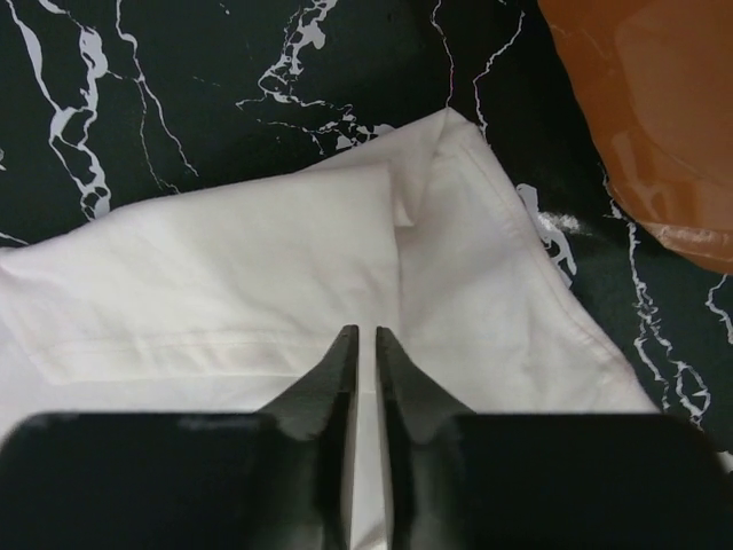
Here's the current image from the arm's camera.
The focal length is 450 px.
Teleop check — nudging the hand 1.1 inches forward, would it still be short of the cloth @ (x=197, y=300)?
Yes
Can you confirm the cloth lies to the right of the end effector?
No
